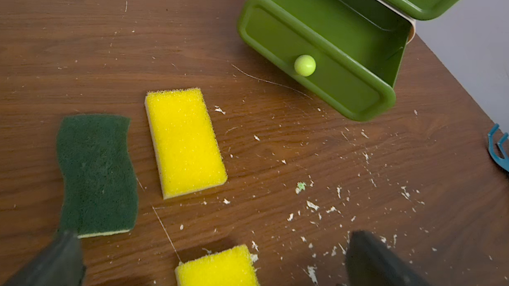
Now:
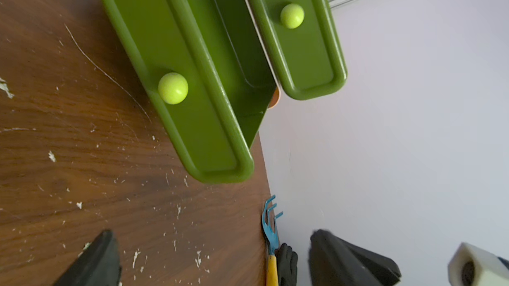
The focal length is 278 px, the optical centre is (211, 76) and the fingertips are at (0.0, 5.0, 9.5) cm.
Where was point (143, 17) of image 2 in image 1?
[268, 34]
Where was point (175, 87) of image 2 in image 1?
[305, 64]
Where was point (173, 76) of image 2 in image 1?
[301, 58]
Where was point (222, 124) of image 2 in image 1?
[351, 71]
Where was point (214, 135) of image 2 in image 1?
[350, 82]
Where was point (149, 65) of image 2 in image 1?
[285, 60]
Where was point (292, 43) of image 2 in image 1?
out of view
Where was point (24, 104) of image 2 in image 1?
[231, 114]
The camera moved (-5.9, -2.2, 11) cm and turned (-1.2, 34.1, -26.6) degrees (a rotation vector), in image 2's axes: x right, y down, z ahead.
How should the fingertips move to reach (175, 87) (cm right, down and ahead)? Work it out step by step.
Same point in image 1: (305, 64)
Lens distortion: small
Without the rotation = (305, 64) rotated by (1.2, -34.1, 26.6) degrees = (137, 63)
Shift in x = 137 − 175 = -38 px
Pixels from centre = 137 − 211 = -74 px
Depth = (focal length × move right − pixels from centre × move ahead) / shift = (278 × (-5.9) − (-74) × 11) / (-38) = (-1640.2 − (-814)) / (-38) = -826.2 / (-38) = 21.7 cm
Right of the camera = (x − centre x) × depth / focal length = (175 − 211) × 21.7 / 278 = -2.8 cm
Down from the camera = (y − centre y) × depth / focal length = (87 − 76) × 21.7 / 278 = 0.9 cm
From the fingertips = (right, down, depth) − fingertips = (-2.8, 0.9, 21.7) − (0.0, 5.0, 9.5) = (-2.8, -4.1, 12.2) cm
Between the fingers? no
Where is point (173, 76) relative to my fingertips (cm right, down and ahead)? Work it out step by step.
Same point in image 1: (301, 58)
Lens distortion: small
Without the rotation = (301, 58) rotated by (1.2, -34.1, 26.6) degrees = (136, 56)
Shift in x = 136 − 173 = -37 px
Pixels from centre = 136 − 211 = -75 px
Depth = (focal length × move right − pixels from centre × move ahead) / shift = (278 × (-5.9) − (-75) × 11) / (-37) = (-1640.2 − (-825)) / (-37) = -815.2 / (-37) = 22.0 cm
Right of the camera = (x − centre x) × depth / focal length = (173 − 211) × 22.0 / 278 = -3.0 cm
Down from the camera = (y − centre y) × depth / focal length = (76 − 76) × 22.0 / 278 = 0.0 cm
From the fingertips = (right, down, depth) − fingertips = (-3.0, 0.0, 22.0) − (0.0, 5.0, 9.5) = (-3.0, -5.0, 12.5) cm
Between the fingers? no
